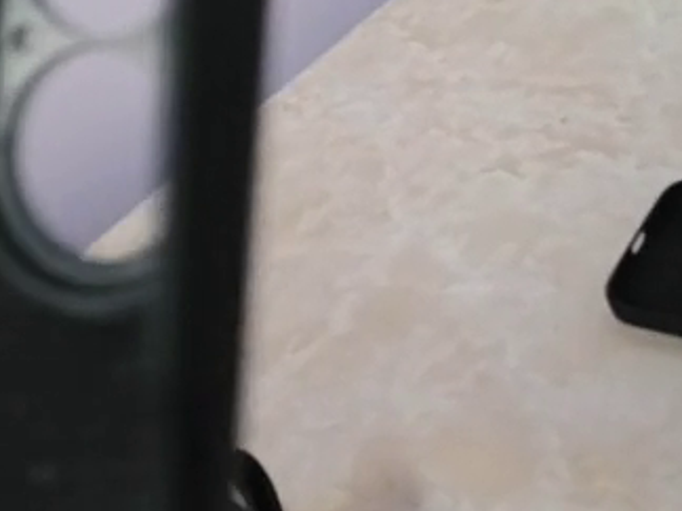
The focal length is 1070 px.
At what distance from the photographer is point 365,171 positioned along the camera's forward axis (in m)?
0.575

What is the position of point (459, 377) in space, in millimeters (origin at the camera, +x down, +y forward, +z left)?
(51, 448, -50)

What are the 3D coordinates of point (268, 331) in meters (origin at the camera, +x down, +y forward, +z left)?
(0.037, 0.522, 0.035)

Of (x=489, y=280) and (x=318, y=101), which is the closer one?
(x=489, y=280)

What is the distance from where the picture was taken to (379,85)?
62.4 centimetres

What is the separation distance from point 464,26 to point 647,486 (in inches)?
13.20

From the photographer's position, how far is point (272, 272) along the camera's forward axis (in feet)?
1.808

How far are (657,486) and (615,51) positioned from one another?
26.0 cm

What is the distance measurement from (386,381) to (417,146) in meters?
0.154

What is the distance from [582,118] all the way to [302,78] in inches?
8.12

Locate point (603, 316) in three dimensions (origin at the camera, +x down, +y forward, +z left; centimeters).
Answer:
(2.5, 43.6, -10.8)

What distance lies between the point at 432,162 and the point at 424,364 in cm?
13.2

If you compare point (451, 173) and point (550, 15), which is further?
point (550, 15)

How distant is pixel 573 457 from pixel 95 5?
399 millimetres

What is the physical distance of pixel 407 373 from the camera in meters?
0.464

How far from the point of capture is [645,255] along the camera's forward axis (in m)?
0.440

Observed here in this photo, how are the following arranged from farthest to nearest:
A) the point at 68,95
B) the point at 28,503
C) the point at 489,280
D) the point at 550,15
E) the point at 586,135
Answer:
the point at 68,95 → the point at 550,15 → the point at 586,135 → the point at 489,280 → the point at 28,503

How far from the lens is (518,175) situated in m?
0.518

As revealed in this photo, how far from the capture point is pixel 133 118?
0.670 metres

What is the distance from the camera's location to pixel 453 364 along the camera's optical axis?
455 mm

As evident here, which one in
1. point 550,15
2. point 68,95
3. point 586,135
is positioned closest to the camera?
point 586,135

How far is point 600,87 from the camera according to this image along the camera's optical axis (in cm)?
53.5
